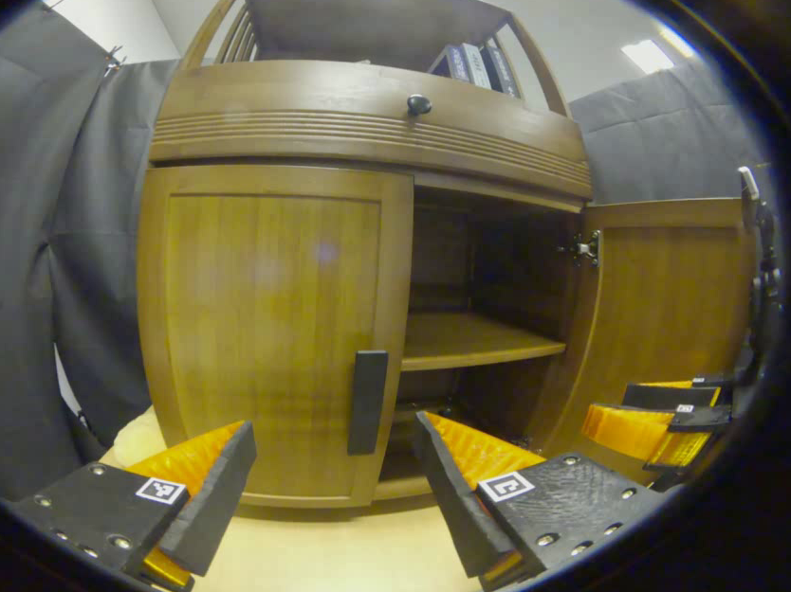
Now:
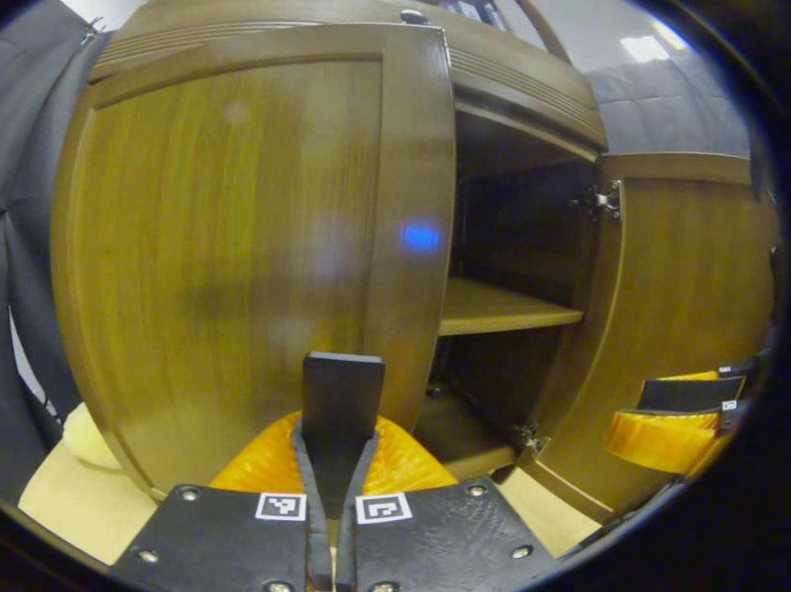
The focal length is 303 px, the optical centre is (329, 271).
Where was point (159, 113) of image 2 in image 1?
[283, 229]
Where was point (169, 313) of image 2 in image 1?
[293, 335]
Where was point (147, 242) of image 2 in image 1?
[282, 299]
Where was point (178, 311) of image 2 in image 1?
[299, 333]
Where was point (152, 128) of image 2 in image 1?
[279, 238]
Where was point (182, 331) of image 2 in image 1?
[300, 344]
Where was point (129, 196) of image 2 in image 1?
[269, 275]
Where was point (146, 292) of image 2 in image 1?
[280, 324]
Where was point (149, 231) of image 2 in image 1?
[283, 294]
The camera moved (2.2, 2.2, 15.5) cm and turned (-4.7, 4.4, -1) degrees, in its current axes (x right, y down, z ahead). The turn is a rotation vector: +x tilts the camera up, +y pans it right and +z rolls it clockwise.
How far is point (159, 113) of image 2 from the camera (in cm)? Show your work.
Match in image 1: (283, 229)
Lens distortion: too large to triangulate
Estimated depth ≈ 11.5 cm
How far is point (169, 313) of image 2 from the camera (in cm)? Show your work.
Match in image 1: (293, 335)
Lens distortion: too large to triangulate
Estimated depth ≈ 13.6 cm
